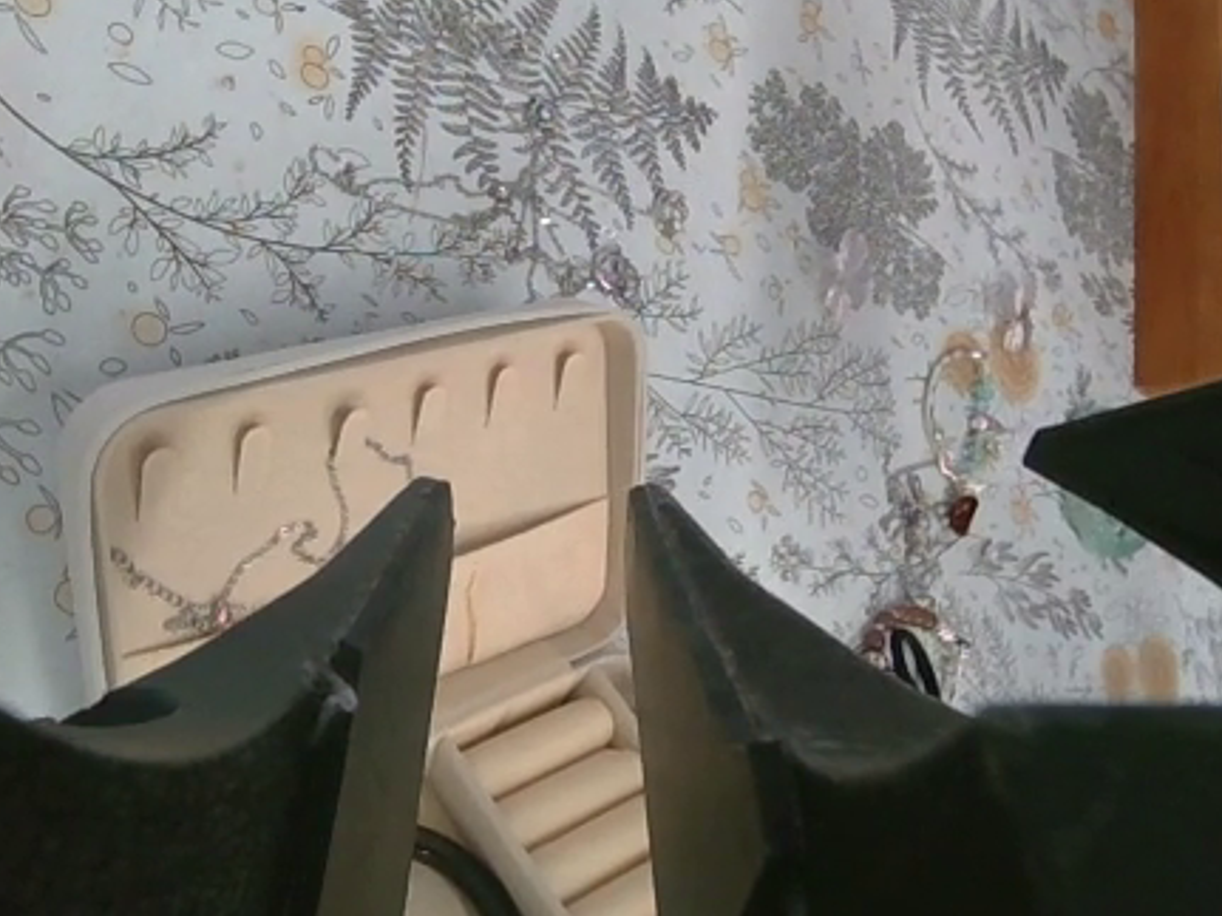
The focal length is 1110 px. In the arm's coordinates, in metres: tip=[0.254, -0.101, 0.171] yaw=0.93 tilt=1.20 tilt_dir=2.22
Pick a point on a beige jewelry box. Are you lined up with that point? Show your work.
Beige jewelry box: pixel (219, 480)
Going straight down, the gripper lands at: (199, 555)
Error right in the picture: about 0.001 m
Error up in the picture: about 0.017 m
Picture right, in the arm's axes = (cos(yaw), sin(yaw)) = (cos(0.93), sin(0.93)) = (0.598, 0.802)
Picture up, in the arm's axes = (-sin(yaw), cos(yaw)) = (-0.802, 0.598)
Move = error right * picture right + error up * picture up = 0.001 * (0.598, 0.802) + 0.017 * (-0.802, 0.598) = (-0.013, 0.011) m
Target = tip + move = (0.254, -0.101) + (-0.013, 0.011) = (0.241, -0.090) m
Distance to move = sqrt((-0.013)^2 + 0.011^2) = 0.017 m
Lined up (within 0.02 m)? 0.017 < 0.02, so yes
